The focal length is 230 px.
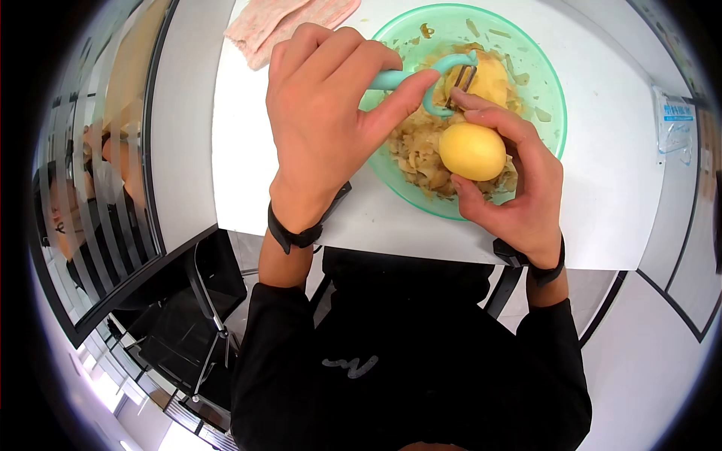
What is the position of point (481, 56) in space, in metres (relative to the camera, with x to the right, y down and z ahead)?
(0.109, -0.178, 0.180)

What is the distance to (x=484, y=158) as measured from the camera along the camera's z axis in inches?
5.77

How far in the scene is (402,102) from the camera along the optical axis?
0.453ft

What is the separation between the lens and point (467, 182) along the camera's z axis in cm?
16.4

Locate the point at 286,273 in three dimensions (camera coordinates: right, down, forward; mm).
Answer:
(-124, 67, 285)

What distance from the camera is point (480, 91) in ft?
0.59

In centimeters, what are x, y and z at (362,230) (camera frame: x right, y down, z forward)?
(-2.3, 1.0, 31.7)

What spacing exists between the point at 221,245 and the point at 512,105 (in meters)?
0.93

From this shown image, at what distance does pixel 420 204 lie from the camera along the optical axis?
0.22 m

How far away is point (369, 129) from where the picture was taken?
14.8 centimetres

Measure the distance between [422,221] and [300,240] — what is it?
164 mm

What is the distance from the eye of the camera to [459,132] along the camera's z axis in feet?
0.50

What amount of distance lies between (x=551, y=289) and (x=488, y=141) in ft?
0.84

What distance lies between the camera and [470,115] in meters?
0.14

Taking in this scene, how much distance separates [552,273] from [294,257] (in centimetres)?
31.6

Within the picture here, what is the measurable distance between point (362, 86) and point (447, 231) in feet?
0.78

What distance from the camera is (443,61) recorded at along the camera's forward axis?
131 millimetres

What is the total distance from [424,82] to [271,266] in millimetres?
278
